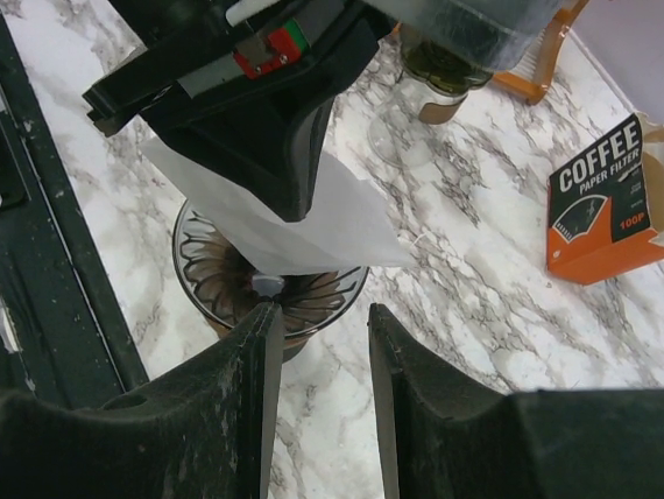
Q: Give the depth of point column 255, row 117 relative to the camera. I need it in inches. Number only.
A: 6.2
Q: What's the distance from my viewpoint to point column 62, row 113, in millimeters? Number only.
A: 482
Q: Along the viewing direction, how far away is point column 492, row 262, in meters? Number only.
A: 0.508
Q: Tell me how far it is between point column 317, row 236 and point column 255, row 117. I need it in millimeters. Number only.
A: 91
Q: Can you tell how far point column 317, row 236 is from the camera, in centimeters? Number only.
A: 23.7
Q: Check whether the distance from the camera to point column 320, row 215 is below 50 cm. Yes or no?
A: yes
